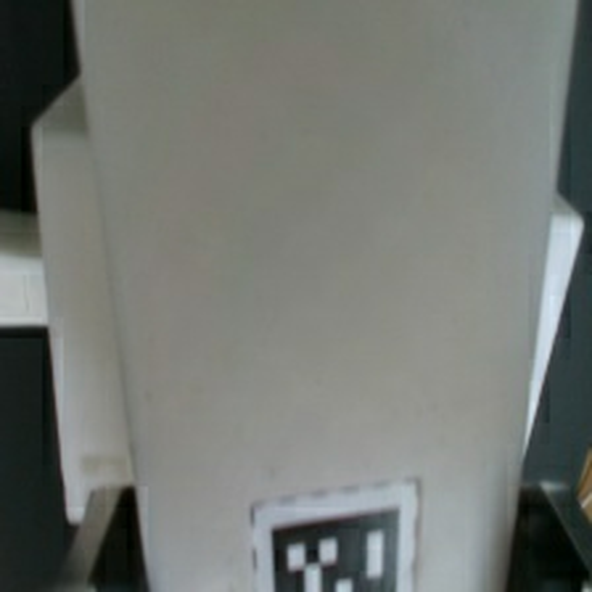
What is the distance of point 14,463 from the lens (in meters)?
0.256

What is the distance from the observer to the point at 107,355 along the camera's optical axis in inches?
4.06

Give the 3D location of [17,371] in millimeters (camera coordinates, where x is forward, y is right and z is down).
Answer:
(241, -163, 26)

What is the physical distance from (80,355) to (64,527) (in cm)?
21.5

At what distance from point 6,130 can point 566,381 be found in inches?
13.57

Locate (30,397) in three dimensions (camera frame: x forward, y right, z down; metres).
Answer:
(0.247, -0.159, 0.035)

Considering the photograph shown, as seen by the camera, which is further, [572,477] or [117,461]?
[572,477]

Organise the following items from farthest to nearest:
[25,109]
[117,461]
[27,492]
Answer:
1. [27,492]
2. [25,109]
3. [117,461]

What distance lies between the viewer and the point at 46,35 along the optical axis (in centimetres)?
20.0

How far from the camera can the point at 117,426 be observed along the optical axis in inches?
4.24

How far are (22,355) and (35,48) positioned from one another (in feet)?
0.326

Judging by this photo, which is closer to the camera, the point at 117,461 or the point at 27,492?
the point at 117,461

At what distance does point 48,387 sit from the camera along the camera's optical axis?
0.248m

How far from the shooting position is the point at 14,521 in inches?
10.54

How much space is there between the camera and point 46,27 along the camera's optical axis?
20.0 cm

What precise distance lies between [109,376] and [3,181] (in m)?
0.159

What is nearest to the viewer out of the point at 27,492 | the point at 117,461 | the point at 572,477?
the point at 117,461

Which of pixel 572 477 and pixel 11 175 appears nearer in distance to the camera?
pixel 11 175

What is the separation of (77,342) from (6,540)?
0.232m

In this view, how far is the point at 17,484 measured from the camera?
0.261m

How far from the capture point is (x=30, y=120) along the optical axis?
0.210 meters

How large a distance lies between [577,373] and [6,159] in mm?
350

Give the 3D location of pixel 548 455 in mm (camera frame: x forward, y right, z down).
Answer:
(297, 176, 66)
